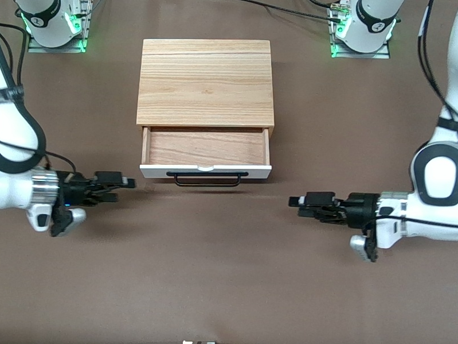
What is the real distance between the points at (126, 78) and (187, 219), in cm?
51.4
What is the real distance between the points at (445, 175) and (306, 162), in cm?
51.8
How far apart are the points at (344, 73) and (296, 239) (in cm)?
58.0
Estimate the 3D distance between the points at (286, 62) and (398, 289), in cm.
76.7
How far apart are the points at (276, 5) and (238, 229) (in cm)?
81.2
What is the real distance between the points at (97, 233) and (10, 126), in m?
0.519
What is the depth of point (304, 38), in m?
1.282
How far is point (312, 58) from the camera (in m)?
1.253
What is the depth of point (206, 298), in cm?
101.1
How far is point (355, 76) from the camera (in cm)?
122.3
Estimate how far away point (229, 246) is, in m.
1.055
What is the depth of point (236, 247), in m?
1.051
